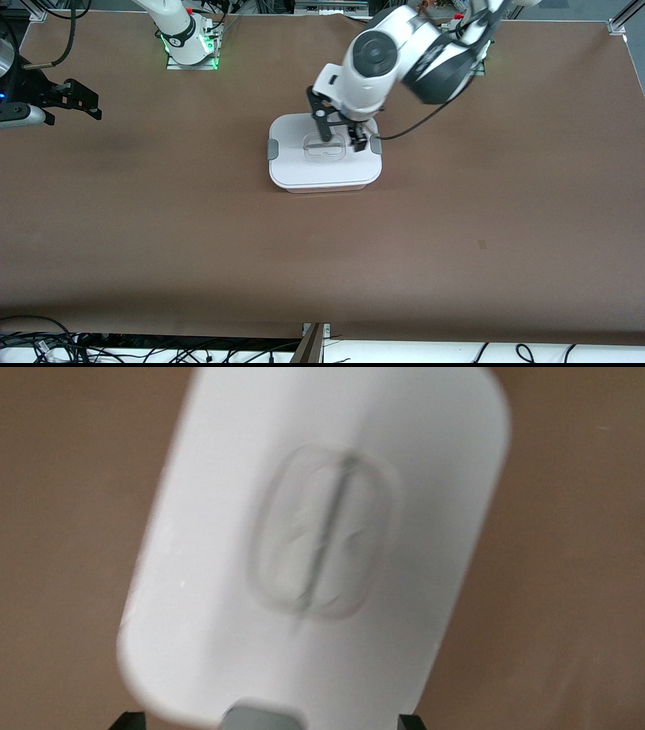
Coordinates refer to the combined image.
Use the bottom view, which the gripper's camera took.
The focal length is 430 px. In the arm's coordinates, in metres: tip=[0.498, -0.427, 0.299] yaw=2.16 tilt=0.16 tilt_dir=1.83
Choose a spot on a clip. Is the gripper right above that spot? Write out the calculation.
Clip: at (260, 723)
Where the gripper would land: (254, 619)
Gap right in the picture ≈ 0.000 m
Gap up in the picture ≈ -0.078 m
Picture right, in the arm's axes = (cos(yaw), sin(yaw)) = (cos(2.16), sin(2.16)) = (-0.556, 0.831)
Picture up, in the arm's axes = (-sin(yaw), cos(yaw)) = (-0.831, -0.556)
Move = gap right × picture right + gap up × picture up = 0.000 × (-0.556, 0.831) + (-0.078) × (-0.831, -0.556) = (0.065, 0.043) m
Goal = tip + move = (0.498, -0.427) + (0.065, 0.043) = (0.563, -0.384) m
Distance to move = √(0.065² + 0.043²) = 0.078 m
Lined up (within 0.02 m)? 0.078 ≥ 0.02, so no
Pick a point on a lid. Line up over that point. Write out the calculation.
Lid: at (274, 458)
Where the gripper would land: (254, 619)
Gap right in the picture ≈ 0.018 m
Gap up in the picture ≈ 0.117 m
Picture right, in the arm's axes = (cos(yaw), sin(yaw)) = (cos(2.16), sin(2.16)) = (-0.556, 0.831)
Picture up, in the arm's axes = (-sin(yaw), cos(yaw)) = (-0.831, -0.556)
Move = gap right × picture right + gap up × picture up = 0.018 × (-0.556, 0.831) + 0.117 × (-0.831, -0.556) = (-0.107, -0.050) m
Goal = tip + move = (0.498, -0.427) + (-0.107, -0.050) = (0.391, -0.477) m
Distance to move = √((-0.107)² + (-0.050)²) = 0.118 m
Lined up already (within 0.02 m)? 0.118 ≥ 0.02, so no
